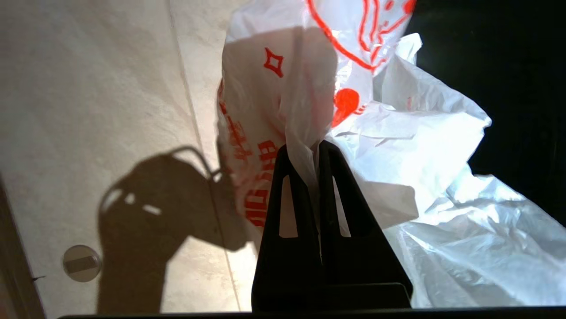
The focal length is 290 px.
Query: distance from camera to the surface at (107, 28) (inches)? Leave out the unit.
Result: 16.2
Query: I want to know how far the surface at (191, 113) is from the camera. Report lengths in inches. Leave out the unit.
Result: 16.6
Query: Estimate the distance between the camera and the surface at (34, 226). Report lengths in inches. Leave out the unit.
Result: 17.7
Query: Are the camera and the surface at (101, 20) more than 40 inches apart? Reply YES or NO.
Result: NO.
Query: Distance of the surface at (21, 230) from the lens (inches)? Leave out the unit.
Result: 17.8
